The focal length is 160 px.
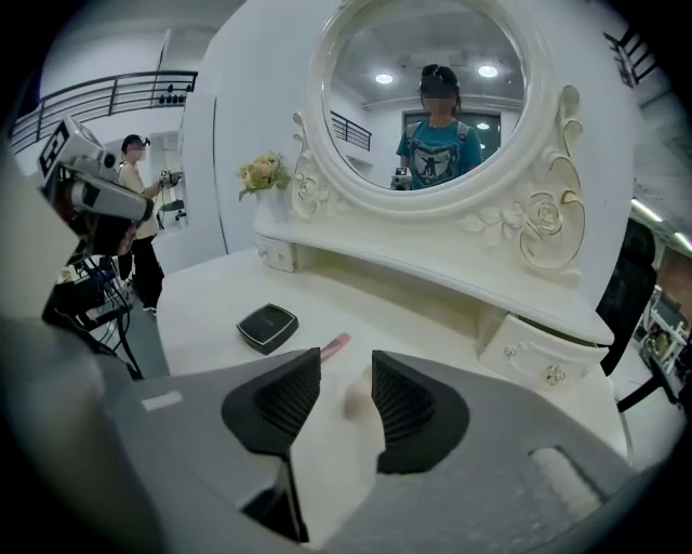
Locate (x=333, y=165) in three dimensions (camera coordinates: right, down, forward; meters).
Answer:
(-0.027, -0.244, 0.330)

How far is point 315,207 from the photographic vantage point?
0.42m

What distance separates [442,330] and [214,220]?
1.68m

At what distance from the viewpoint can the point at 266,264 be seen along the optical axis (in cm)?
41.9

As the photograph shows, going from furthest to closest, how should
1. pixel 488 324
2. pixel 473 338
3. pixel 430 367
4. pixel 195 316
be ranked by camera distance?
pixel 195 316 > pixel 473 338 > pixel 488 324 > pixel 430 367

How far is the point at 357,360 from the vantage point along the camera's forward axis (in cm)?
17.6

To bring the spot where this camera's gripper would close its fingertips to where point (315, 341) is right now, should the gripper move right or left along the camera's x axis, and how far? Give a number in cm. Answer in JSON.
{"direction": "left", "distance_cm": 3.2}

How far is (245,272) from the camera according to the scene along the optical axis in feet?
1.26

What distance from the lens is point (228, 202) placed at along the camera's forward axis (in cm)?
103.8

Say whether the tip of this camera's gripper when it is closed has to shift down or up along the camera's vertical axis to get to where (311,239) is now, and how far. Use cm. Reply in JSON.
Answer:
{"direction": "up", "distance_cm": 11.8}

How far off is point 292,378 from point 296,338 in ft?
0.45

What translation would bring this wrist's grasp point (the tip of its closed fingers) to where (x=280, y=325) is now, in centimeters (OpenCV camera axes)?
(-7.7, 1.5, 9.2)

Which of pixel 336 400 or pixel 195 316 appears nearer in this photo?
pixel 336 400

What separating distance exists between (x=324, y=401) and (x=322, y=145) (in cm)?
46.8

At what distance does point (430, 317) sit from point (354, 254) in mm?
161

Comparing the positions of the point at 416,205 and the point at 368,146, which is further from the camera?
the point at 368,146

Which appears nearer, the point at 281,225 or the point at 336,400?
the point at 336,400

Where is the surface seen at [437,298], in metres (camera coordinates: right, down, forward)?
(0.176, 0.048, 0.287)

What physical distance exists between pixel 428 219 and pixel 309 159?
12.96 inches

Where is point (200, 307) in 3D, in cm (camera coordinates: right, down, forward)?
(-27.1, 6.5, 24.3)

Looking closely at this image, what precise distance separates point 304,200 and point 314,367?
1.412 feet

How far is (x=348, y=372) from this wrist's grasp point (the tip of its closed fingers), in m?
0.08

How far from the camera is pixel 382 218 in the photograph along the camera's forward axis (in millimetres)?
318

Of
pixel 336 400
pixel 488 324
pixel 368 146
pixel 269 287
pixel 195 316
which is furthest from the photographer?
pixel 368 146

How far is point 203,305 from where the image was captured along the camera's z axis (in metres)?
0.25

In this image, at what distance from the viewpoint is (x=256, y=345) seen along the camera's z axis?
17.3 centimetres

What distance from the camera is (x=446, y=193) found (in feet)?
0.74
